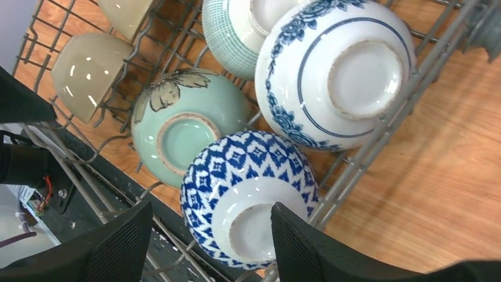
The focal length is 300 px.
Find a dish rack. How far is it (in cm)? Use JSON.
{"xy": [469, 19], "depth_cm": 15.8}
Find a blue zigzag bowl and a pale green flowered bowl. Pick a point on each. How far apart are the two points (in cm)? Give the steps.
Blue zigzag bowl: at (249, 172), depth ≈ 20.6 cm
Pale green flowered bowl: at (191, 107), depth ≈ 24.2 cm
Offset in the image plane ≈ 6.7 cm
Depth offset = 24.2 − 20.6 = 3.6 cm
Distance = √(offset in the image plane² + depth offset²) = √(6.7² + 3.6²) = 7.6 cm
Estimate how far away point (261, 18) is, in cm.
22.5
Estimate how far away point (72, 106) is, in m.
0.350
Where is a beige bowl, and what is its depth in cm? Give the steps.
Position in the image: (89, 63)
Edge pixels: (64, 103), (108, 35)
Size in pixels = √((108 − 64)² + (103 − 35)²) = 81 px
True size ≈ 9.4 cm
Distance from the camera = focal length × true size ÷ size in pixels = 300 × 9.4 ÷ 81 = 34.8 cm
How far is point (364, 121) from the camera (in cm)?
19.7
